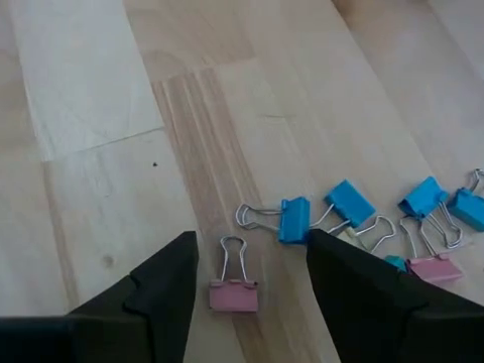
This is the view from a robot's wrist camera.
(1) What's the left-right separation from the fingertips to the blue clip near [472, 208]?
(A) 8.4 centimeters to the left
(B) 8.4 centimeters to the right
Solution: B
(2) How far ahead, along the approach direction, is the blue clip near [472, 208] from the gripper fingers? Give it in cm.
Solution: 1.4 centimeters
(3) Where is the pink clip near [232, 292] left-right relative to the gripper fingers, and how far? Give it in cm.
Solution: 0.6 centimeters to the left
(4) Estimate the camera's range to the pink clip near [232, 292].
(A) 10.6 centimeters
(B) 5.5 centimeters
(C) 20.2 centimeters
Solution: A
